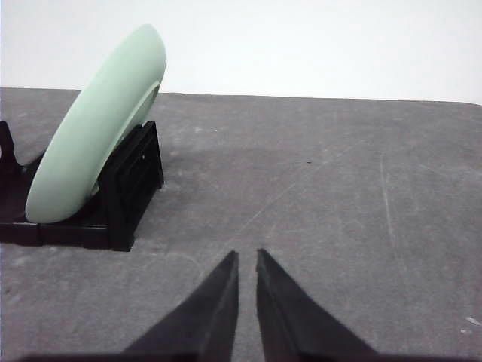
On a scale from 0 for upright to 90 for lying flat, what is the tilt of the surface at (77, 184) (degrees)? 28
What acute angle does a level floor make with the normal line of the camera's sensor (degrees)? 32
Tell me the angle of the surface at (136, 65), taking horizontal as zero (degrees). 77
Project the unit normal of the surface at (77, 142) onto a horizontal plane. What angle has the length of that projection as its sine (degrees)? 90
